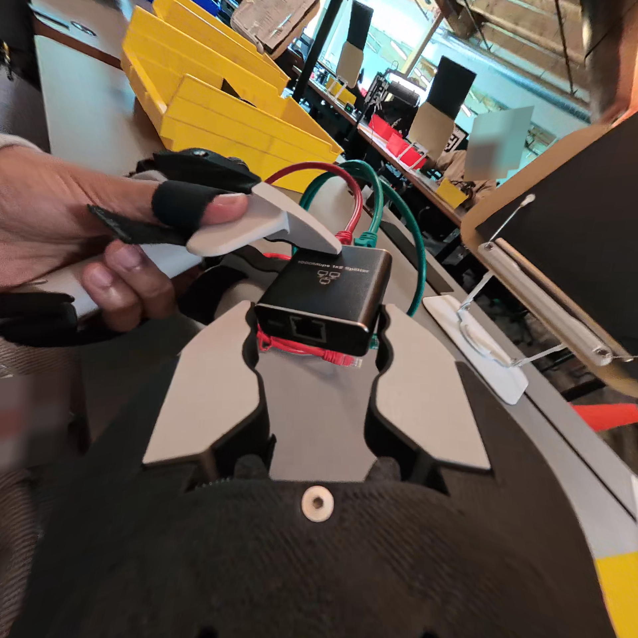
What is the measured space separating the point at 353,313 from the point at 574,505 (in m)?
0.460

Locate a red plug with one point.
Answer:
[342,359]

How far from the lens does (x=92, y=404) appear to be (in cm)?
15.5

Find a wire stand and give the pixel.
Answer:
[476,348]

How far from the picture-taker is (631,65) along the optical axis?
11.344 feet

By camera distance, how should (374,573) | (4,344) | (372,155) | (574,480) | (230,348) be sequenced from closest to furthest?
1. (374,573)
2. (230,348)
3. (4,344)
4. (574,480)
5. (372,155)

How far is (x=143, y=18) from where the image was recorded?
38.0 cm

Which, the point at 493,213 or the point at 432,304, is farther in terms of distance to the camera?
the point at 432,304

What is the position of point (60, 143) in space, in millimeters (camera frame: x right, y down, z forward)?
(-264, -179, 273)

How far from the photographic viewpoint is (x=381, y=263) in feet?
0.431

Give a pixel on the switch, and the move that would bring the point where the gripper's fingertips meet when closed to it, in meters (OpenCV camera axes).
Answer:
[331,286], offset (0.006, -0.008, -0.023)

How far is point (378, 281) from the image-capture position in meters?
0.124

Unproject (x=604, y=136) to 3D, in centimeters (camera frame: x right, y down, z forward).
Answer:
(40.3, -25.7, 37.7)

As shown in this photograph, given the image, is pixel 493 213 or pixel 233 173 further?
pixel 493 213

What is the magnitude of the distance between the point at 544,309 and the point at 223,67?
64.5 cm

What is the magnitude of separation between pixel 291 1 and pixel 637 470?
4338 mm

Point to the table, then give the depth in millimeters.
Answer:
(317,414), 230 millimeters

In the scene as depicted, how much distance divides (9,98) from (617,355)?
98.5 centimetres

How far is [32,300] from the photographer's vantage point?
115 millimetres

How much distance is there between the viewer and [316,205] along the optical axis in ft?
1.757

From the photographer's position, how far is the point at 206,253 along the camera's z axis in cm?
11.6
